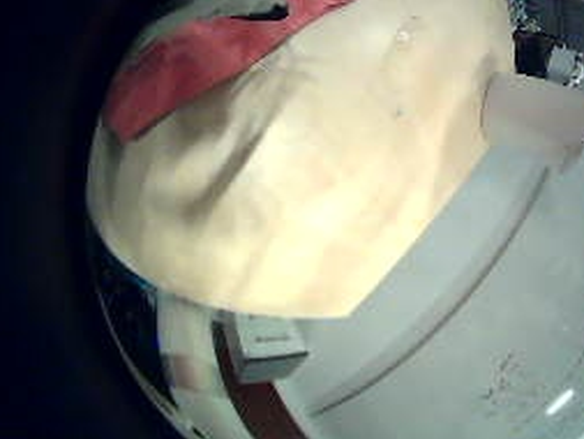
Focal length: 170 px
Looking through the camera, the spot at column 495, row 79 is about 9.5 cm away.
The spot at column 285, row 130 sits 15.4 cm from the camera.
From the camera's viewpoint, the closer of the spot at column 331, row 227 and the spot at column 462, row 192 is the spot at column 331, row 227.
In camera coordinates, the spot at column 506, row 169 has a depth of 33.7 cm.
Straight-line distance, the spot at column 331, row 227 to the spot at column 506, row 169: 92.6 cm.
The camera's distance to the spot at column 483, row 179 comes out to 43.8 cm.
The camera is separated from the spot at column 271, row 176 by 17.6 cm.
